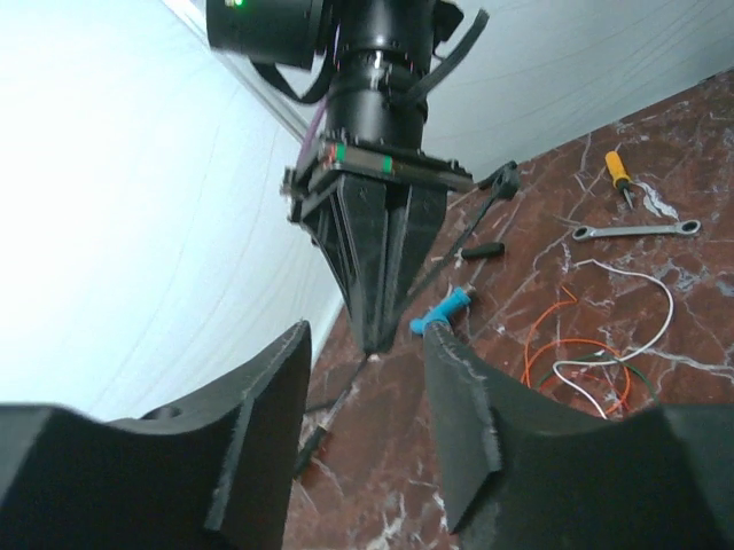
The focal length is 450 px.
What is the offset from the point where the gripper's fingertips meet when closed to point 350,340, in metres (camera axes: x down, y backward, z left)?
(0.092, -0.622, 0.025)

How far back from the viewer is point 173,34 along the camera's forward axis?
0.79 meters

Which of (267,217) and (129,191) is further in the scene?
(267,217)

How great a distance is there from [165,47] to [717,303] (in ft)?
2.84

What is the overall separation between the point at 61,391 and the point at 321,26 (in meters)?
0.56

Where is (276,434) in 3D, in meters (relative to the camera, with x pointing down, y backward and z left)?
(0.032, -0.092, 0.019)

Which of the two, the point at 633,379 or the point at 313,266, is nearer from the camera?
the point at 633,379

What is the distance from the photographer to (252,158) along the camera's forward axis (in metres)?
0.84

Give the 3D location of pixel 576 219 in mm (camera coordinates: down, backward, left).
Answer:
(-73, -572, -266)

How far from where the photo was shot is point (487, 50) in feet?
2.31

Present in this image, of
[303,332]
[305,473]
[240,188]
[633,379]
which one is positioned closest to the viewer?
[303,332]

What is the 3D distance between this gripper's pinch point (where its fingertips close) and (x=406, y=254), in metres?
0.07

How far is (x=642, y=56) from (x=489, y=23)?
0.22 meters

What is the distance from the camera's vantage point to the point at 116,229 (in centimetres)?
65.3

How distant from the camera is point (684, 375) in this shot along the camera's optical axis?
0.36 m

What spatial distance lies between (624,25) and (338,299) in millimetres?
632

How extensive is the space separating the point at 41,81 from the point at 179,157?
202 mm

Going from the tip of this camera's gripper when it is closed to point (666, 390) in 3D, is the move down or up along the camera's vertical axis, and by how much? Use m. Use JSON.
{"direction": "down", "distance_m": 0.075}

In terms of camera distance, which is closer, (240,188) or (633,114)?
(633,114)

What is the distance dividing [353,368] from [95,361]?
363mm

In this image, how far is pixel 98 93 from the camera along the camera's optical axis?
26.54 inches

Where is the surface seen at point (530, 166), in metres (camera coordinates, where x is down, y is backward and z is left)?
(-0.180, -0.730, -0.265)

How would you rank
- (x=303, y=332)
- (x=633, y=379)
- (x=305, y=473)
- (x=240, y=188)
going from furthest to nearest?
(x=240, y=188) > (x=305, y=473) > (x=633, y=379) > (x=303, y=332)

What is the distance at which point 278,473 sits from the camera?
9.3cm

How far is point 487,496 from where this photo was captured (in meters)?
0.07

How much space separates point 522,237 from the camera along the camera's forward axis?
625 millimetres

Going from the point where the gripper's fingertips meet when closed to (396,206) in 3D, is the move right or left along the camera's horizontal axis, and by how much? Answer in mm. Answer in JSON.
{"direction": "right", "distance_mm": 20}
